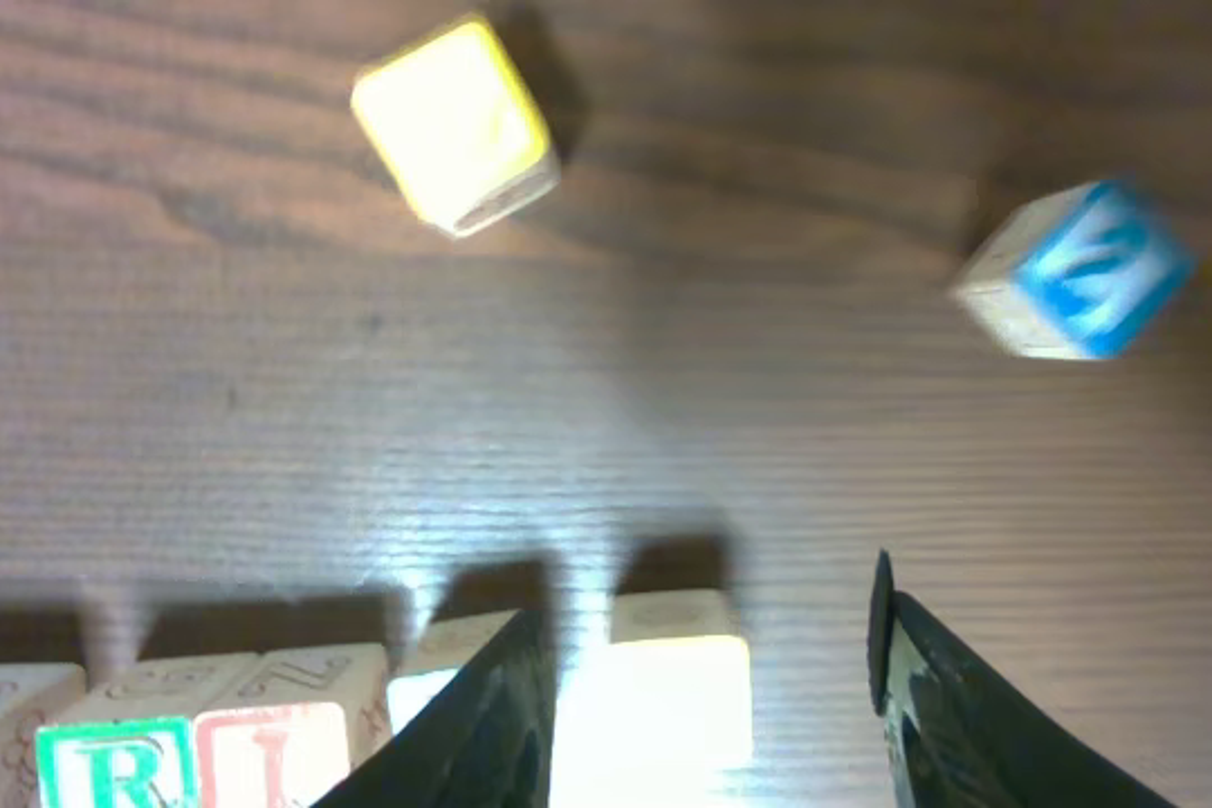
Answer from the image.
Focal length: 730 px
[request] If this photo were mirrored left-to-right, would the yellow-faced cube at [443, 104] then appear to the right of the pale-sided cube at [1080, 268]?
[reply] yes
[request] Looking from the camera, should the label 'the pale-sided cube at [1080, 268] is on the right of the yellow-faced cube at [443, 104]' be rejected?
[reply] no
